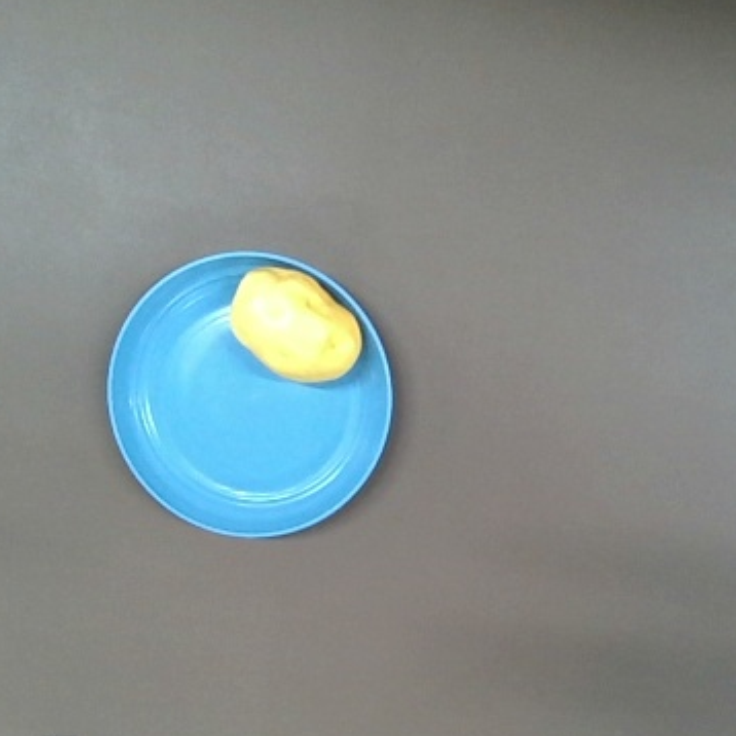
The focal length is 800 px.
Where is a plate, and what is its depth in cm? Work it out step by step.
Pixel: (251, 453)
Edge pixels: (107, 394), (391, 394)
Size in pixels = 391 − 107 = 284 px
True size ≈ 20.0 cm
Distance = focal length × true size / size in pixels = 800 × 20.0 / 284 = 56.3 cm
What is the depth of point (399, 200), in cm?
54.9
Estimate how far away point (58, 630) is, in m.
0.612
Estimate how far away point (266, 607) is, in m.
0.602
